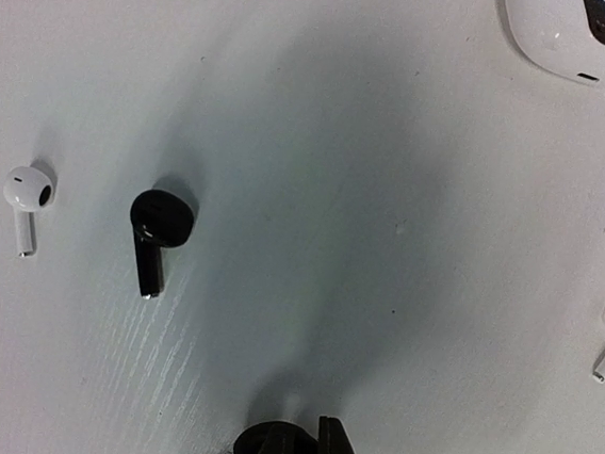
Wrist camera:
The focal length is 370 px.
Image-frame direction for moving the white earbud seen at (29, 188) into line with the gripper: left or right? -> right
To place the white earbud seen at (29, 188) at the white charging case seen at (563, 34), which direction across the image would it travel, left or right? -> right
To get the white charging case seen at (563, 34) onto the white earbud seen at (29, 188), is the required image direction down or up? -> down
